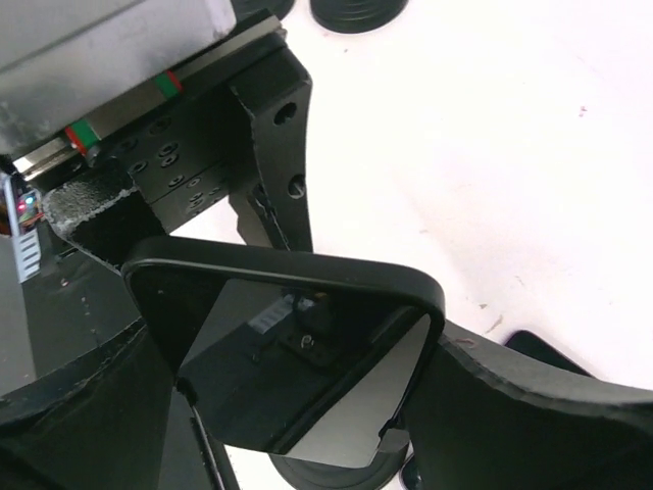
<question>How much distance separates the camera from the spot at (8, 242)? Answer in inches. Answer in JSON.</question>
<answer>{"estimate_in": 18}</answer>
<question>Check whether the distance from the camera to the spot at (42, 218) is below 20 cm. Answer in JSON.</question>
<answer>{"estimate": false}</answer>
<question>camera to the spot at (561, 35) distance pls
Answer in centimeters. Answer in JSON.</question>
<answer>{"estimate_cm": 46}</answer>
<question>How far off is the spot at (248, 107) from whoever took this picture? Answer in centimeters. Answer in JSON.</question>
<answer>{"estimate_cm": 12}</answer>
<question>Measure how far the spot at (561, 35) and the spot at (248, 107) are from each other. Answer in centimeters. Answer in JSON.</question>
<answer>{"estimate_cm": 46}</answer>
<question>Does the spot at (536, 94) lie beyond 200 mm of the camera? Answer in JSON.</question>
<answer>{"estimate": true}</answer>
